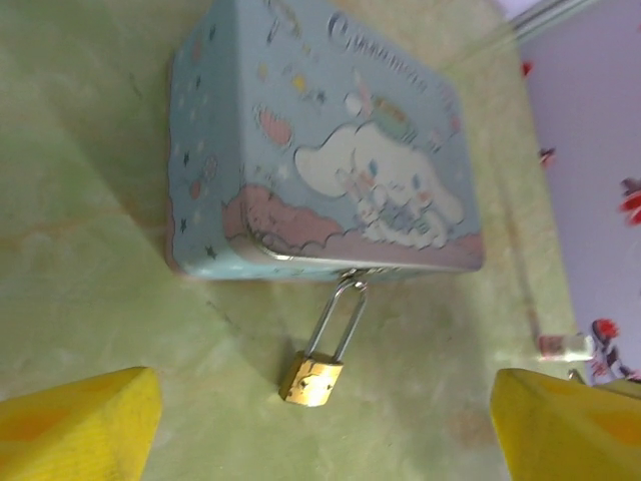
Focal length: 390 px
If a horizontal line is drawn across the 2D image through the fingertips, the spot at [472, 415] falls below it.
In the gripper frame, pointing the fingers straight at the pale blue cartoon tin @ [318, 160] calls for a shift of 3mm to the left and 22mm up.
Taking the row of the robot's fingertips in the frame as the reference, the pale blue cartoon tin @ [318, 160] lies above it.
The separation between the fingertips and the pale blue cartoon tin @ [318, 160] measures 91mm.
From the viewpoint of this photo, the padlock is 205mm away.
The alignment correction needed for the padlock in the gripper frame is 8mm to the left and 91mm down.
